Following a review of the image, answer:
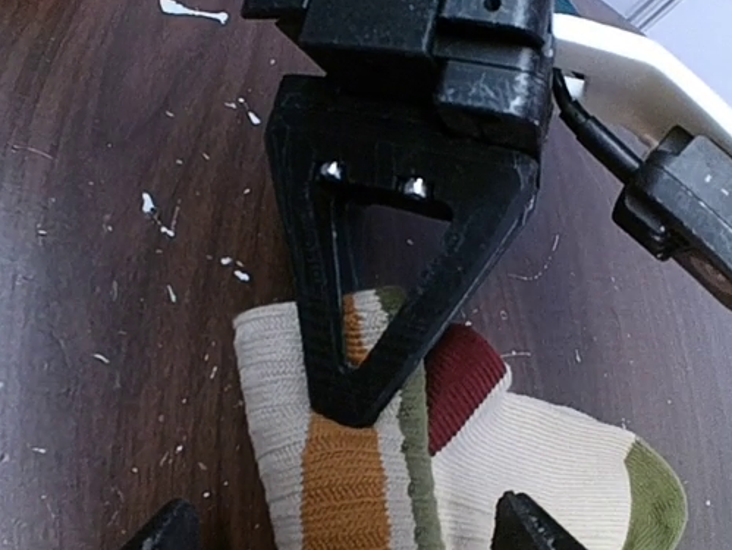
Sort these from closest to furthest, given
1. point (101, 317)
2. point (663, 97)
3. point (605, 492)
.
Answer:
point (663, 97) < point (101, 317) < point (605, 492)

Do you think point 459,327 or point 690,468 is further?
point 690,468

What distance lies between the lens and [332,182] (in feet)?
0.388

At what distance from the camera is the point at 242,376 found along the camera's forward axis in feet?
0.422

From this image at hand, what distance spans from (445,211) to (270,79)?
120 mm

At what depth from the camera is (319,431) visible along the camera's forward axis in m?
0.118

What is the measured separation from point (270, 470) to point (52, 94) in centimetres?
14.4

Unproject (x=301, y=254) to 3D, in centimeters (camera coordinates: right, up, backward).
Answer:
(-1.6, 0.5, -12.2)

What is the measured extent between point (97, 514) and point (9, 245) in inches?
3.16

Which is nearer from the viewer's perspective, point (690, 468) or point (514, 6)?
point (514, 6)

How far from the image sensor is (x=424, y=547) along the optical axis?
10.3cm

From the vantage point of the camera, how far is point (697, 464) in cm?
25.0

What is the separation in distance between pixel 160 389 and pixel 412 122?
0.097 metres

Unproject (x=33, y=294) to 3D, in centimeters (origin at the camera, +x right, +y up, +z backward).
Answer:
(-9.4, -0.6, -11.9)

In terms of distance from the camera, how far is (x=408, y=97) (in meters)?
0.105

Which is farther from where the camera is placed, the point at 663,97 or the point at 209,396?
the point at 209,396

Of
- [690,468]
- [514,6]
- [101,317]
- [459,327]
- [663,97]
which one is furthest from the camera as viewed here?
[690,468]

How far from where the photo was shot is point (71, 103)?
0.476 feet

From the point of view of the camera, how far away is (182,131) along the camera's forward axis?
164 millimetres

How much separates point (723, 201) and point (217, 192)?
14.9 cm

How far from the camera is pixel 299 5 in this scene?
9.3 cm

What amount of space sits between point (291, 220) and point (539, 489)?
0.135m

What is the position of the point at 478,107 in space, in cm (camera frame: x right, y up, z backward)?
(2.0, 2.9, -8.3)
